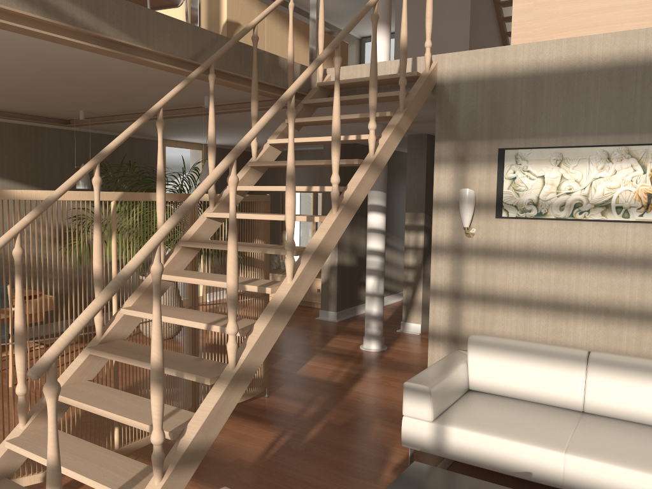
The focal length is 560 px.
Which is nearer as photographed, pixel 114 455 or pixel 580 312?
pixel 114 455

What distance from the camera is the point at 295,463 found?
346cm

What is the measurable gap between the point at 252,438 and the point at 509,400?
1699 mm

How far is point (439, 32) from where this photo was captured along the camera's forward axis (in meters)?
7.91

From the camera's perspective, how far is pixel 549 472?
285 centimetres

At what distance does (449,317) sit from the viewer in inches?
168

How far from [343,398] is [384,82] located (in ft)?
8.30

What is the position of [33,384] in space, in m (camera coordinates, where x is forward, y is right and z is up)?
(4.82, -2.50, -1.19)

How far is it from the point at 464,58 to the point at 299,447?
2943 millimetres

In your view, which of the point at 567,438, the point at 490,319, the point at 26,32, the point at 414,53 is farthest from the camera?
the point at 414,53

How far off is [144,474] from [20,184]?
195 inches

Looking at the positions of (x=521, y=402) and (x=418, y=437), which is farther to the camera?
(x=521, y=402)

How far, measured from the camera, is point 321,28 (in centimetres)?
455

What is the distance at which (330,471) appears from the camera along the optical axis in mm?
3373

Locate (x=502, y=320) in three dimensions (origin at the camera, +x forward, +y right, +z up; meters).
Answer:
(4.05, 1.26, -0.55)

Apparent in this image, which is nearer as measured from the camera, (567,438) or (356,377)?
(567,438)

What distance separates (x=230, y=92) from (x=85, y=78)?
3.59 feet

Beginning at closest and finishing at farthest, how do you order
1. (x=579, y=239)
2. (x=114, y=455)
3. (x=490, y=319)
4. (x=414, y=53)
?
1. (x=114, y=455)
2. (x=579, y=239)
3. (x=490, y=319)
4. (x=414, y=53)

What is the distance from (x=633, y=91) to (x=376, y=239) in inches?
117

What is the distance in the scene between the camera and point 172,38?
3.42 metres

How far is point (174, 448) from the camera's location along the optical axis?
2.26 m

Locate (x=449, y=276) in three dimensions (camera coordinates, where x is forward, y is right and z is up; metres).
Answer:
(4.24, 0.93, -0.24)

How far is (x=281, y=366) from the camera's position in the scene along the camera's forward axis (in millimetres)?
5444
